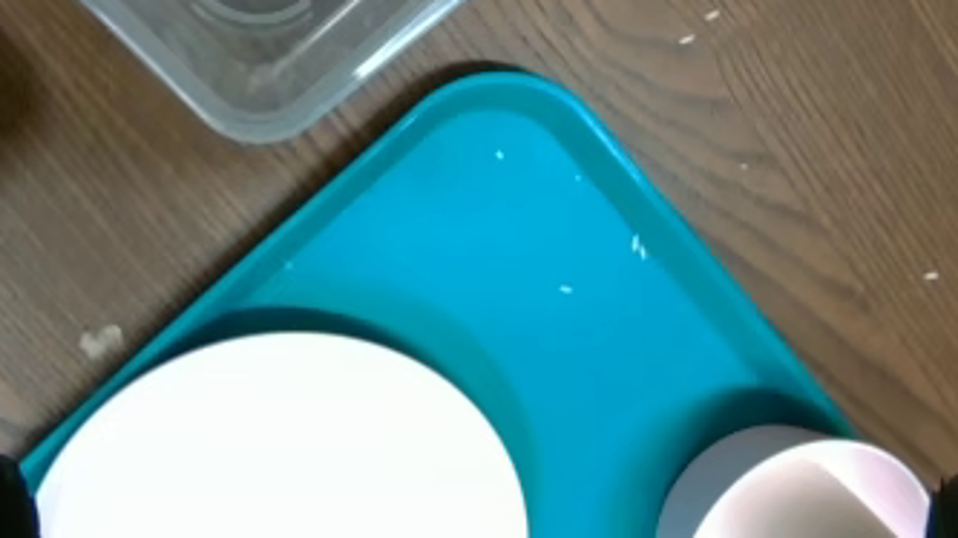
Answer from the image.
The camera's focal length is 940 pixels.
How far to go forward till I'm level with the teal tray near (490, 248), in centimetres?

Roughly 24.8 cm ahead of the tips.

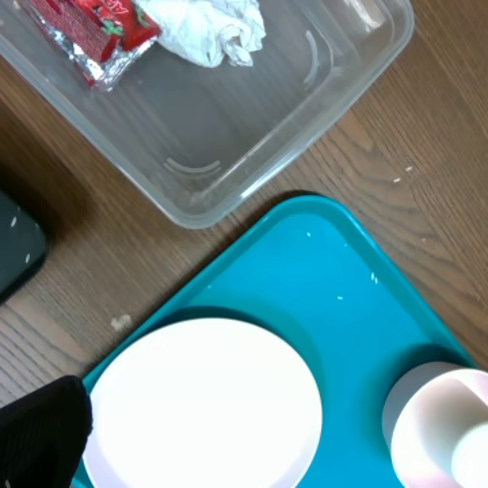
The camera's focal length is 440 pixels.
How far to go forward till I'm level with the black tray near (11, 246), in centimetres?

Roughly 20.7 cm ahead of the tips.

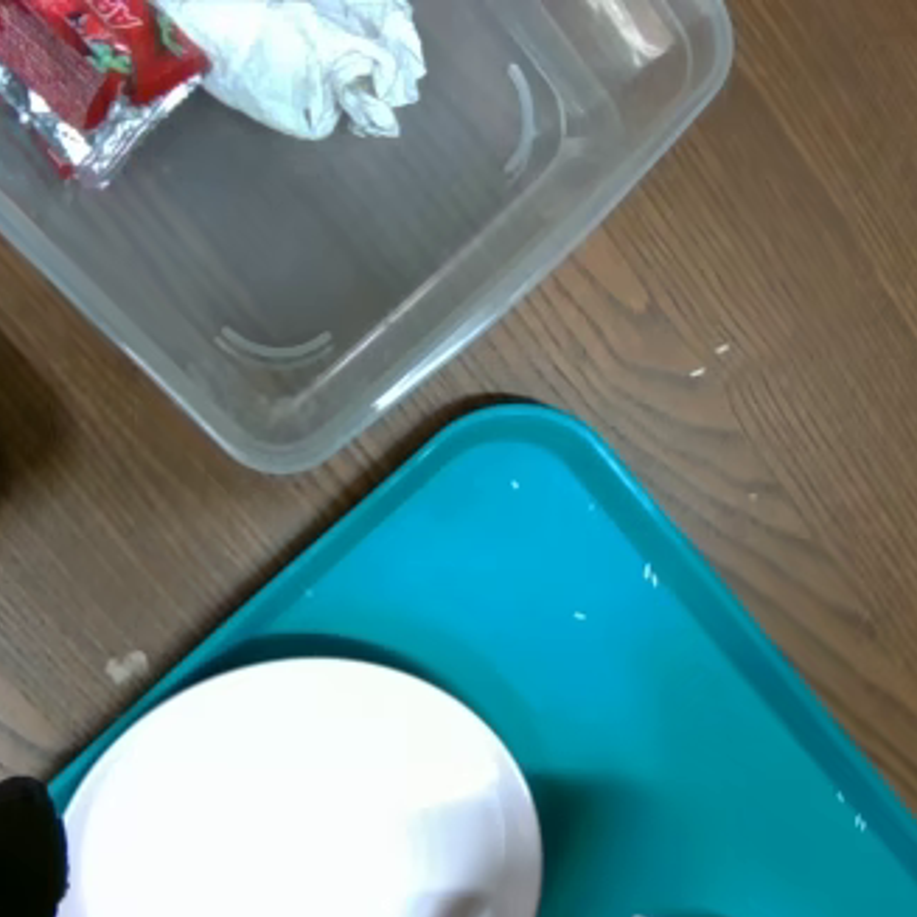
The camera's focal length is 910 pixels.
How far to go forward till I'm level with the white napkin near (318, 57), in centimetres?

Roughly 23.9 cm ahead of the tips.

